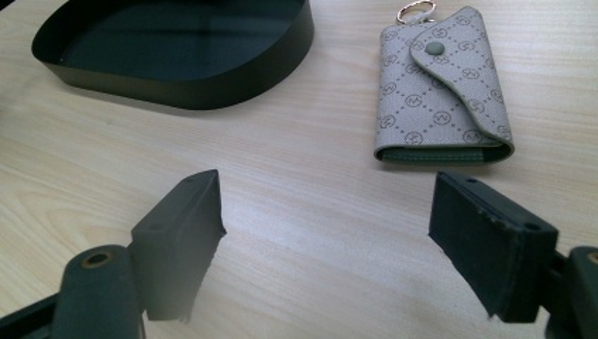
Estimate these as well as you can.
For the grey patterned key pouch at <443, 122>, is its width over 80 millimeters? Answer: No.
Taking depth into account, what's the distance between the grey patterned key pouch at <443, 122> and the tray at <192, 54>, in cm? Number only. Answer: 22.2
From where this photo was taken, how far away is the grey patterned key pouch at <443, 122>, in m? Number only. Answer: 0.156
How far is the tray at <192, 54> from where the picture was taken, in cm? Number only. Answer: 27.5
